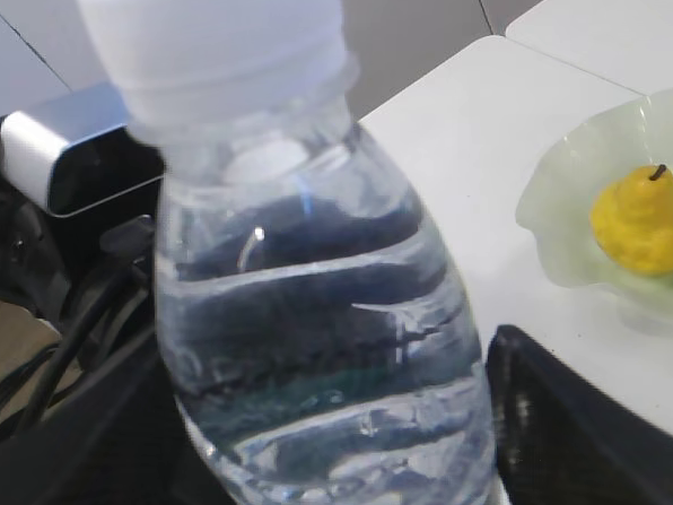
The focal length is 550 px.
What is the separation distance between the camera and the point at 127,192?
0.837 feet

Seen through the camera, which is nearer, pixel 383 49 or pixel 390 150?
pixel 390 150

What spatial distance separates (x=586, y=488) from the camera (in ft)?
0.254

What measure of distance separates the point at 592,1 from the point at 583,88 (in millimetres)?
182

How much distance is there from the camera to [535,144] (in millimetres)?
571

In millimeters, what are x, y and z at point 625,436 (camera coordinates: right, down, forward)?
(40, 25, 78)

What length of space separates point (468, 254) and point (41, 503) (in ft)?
1.569

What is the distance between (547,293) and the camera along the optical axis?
447 mm

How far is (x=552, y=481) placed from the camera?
8.9 cm

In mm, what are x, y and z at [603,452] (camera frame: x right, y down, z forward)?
(35, 26, 74)

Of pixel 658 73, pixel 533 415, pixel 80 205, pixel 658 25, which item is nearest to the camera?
pixel 533 415

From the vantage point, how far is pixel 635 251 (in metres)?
0.388

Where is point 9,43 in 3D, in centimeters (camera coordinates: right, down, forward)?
(-56.1, -35.9, 94.4)

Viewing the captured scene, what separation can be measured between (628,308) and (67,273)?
1.206ft

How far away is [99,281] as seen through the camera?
0.851 ft

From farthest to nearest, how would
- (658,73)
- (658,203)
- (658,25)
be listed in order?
(658,25) → (658,73) → (658,203)

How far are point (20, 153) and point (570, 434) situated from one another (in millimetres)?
234

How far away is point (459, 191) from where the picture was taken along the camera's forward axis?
58.0 cm

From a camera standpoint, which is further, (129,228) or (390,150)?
(390,150)

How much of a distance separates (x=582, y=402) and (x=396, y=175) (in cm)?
55.5

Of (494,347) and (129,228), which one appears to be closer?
(494,347)

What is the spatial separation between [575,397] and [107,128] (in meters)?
0.207

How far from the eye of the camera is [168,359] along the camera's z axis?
105mm
